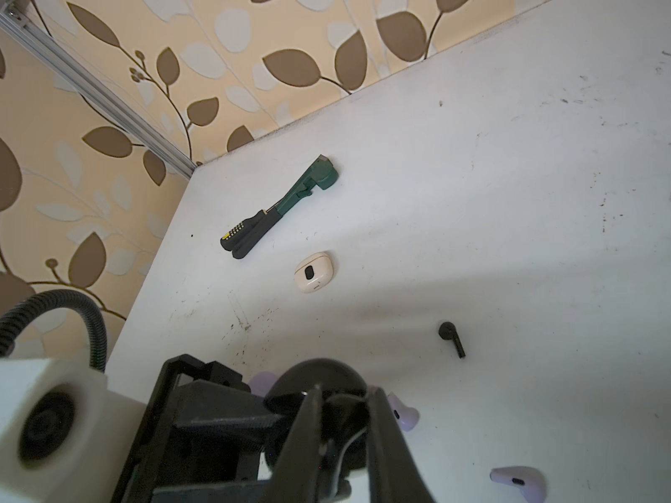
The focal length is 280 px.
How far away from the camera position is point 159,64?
0.598 m

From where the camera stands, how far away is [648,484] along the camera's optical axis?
175 millimetres

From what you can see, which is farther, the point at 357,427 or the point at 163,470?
the point at 163,470

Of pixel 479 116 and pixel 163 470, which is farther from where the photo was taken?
pixel 479 116

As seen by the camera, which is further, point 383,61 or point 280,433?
point 383,61

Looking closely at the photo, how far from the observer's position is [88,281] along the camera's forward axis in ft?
1.967

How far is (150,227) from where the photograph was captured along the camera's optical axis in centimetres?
72.5

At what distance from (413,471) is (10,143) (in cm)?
80.1

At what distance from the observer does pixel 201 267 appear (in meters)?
0.541

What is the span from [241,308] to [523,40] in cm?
56.6

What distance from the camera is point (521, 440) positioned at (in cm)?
21.4

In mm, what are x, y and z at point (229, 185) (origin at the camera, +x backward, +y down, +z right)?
(-642, -141, -237)

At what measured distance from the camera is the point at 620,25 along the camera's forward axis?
0.335 metres

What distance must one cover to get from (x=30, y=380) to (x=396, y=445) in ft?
0.351

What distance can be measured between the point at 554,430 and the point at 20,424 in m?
0.290

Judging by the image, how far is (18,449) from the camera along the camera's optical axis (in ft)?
0.277

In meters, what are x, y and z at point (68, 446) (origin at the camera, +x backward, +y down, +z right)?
(-0.098, 0.060, -0.088)
